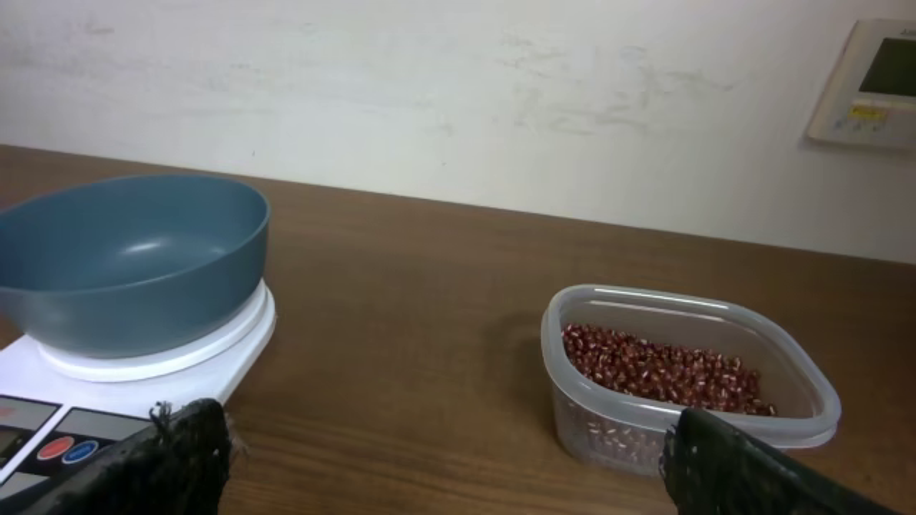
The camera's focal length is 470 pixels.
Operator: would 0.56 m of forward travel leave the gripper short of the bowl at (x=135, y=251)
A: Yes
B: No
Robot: B
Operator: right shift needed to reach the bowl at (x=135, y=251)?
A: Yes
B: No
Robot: B
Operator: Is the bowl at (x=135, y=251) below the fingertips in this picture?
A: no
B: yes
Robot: A
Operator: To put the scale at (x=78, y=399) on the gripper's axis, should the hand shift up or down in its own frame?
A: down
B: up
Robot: A
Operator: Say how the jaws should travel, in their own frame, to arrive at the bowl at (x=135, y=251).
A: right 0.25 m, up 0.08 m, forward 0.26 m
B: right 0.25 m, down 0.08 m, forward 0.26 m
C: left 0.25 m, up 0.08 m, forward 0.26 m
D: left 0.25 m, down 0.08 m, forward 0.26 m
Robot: D
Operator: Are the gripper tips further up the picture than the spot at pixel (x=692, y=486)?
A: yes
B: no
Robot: A
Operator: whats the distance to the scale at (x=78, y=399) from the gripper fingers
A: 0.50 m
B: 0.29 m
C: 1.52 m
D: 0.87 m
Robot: B
